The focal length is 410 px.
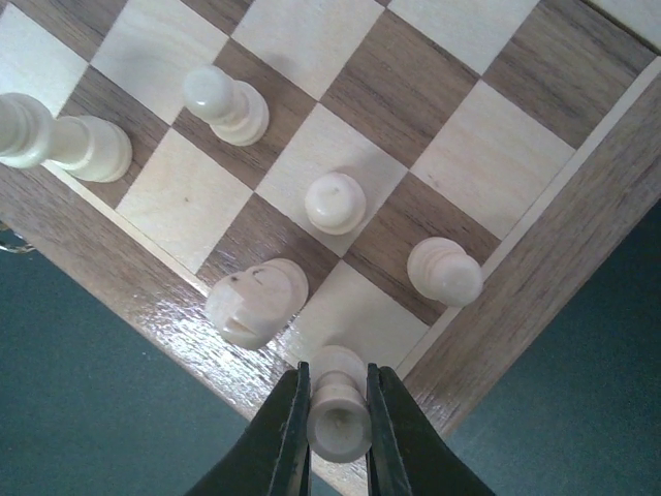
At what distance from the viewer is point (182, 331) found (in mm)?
118

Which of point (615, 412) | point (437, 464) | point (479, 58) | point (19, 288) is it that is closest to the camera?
point (437, 464)

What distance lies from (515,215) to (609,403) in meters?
0.077

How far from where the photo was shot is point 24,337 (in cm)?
15.2

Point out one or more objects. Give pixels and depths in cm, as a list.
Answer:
- knight [255,300]: 8.0 cm

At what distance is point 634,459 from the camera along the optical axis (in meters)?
0.130

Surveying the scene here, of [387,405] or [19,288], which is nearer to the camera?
[387,405]

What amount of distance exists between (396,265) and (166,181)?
0.226 ft

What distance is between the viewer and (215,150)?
0.113m

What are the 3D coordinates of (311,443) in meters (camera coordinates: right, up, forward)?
(-0.003, -0.037, 0.078)

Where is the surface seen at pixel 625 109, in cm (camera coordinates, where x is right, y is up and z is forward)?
(7.5, 3.5, 10.0)

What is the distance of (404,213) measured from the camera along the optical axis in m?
0.108

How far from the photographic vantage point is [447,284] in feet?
0.269

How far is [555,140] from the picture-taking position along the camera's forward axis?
10.2cm

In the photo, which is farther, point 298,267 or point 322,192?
point 298,267

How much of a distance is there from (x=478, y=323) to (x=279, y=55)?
0.090 meters

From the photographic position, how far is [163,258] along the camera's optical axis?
4.62 inches

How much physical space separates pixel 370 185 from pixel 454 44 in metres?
0.042
